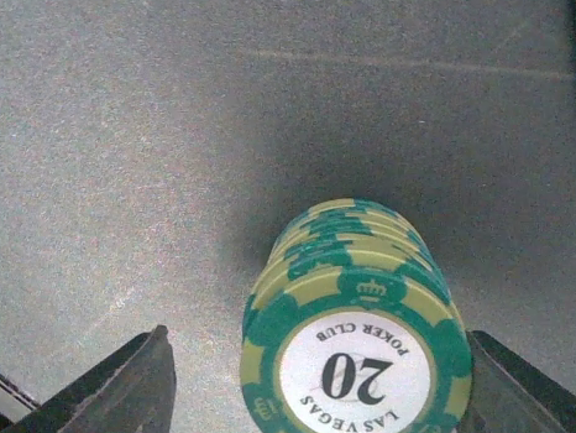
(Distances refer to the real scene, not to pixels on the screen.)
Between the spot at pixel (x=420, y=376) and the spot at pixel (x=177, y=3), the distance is 9 cm.
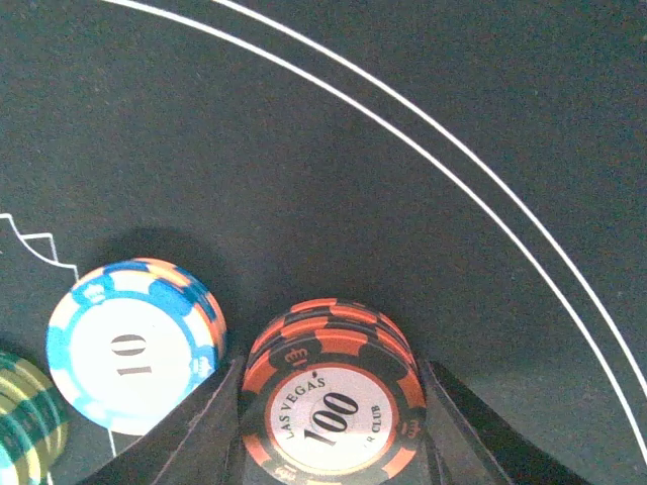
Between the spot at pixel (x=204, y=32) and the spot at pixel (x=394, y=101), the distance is 4 cm.
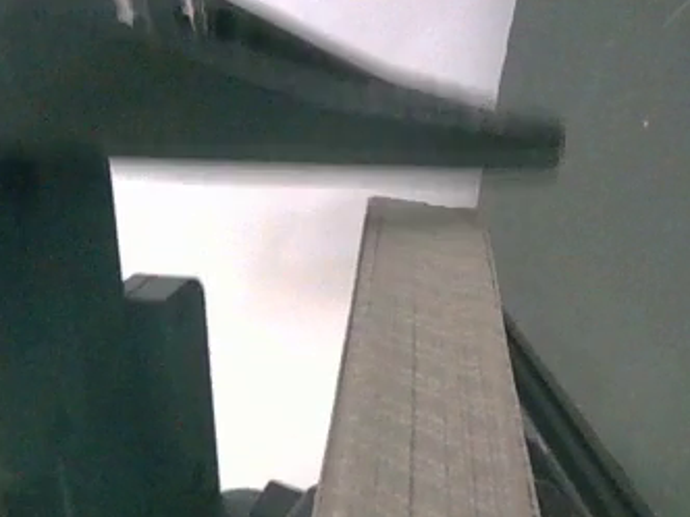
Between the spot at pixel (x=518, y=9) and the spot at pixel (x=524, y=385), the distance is 22 cm.
